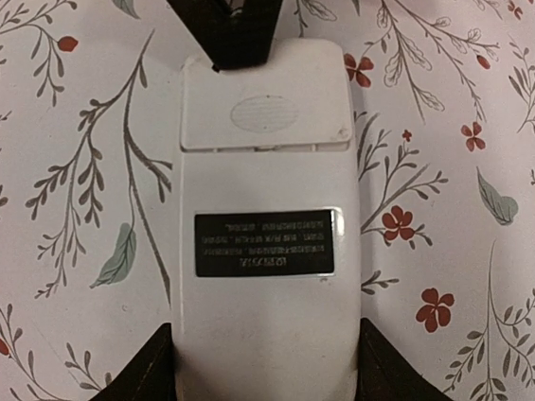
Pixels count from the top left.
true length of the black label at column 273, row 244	4 cm
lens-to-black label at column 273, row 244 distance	8 cm
